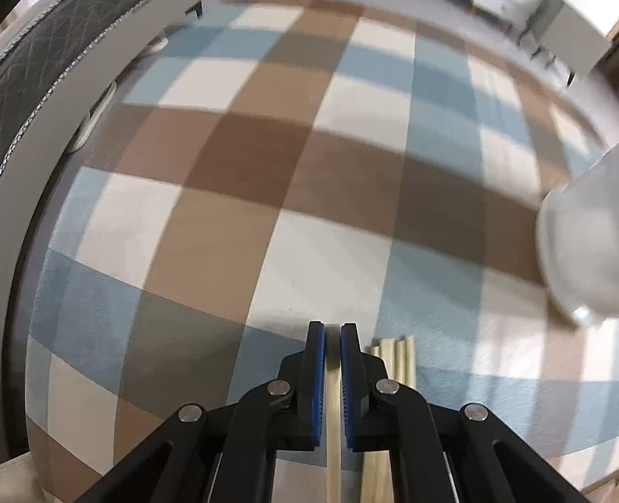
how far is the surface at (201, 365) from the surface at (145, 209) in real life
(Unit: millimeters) 95
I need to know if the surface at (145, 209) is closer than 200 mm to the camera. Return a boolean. true
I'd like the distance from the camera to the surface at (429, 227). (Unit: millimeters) 155
